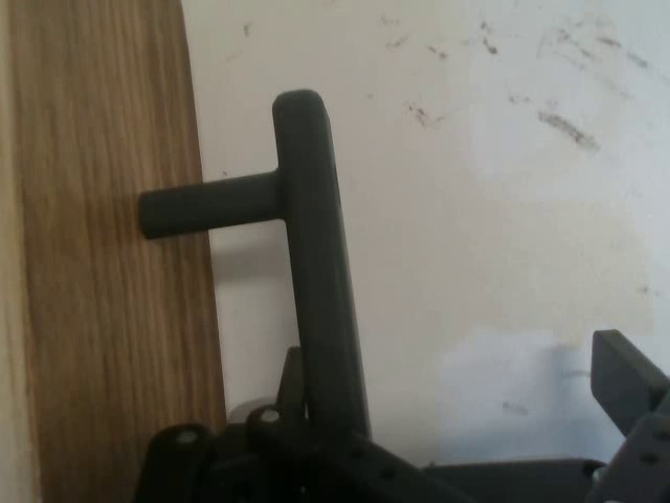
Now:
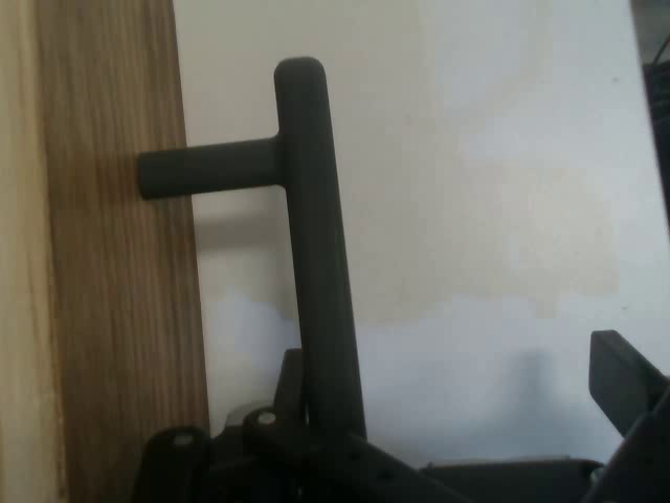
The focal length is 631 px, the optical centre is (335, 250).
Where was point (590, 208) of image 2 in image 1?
out of view
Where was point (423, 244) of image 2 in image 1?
out of view
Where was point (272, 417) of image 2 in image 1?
on the gripper
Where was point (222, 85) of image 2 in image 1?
out of view
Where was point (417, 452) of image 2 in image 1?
out of view
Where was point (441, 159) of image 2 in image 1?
out of view
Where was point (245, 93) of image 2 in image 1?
out of view
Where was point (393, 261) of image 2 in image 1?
out of view
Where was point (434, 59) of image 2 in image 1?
out of view
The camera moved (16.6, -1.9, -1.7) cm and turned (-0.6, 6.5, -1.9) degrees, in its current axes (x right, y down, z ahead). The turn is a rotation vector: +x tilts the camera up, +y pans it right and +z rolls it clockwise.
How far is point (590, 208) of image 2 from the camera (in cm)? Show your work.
Match in image 1: out of view, so can't triangulate
Depth by eye ≈ 24.0 cm
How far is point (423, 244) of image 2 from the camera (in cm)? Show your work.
Match in image 1: out of view, so can't triangulate
Depth by eye ≈ 24.3 cm
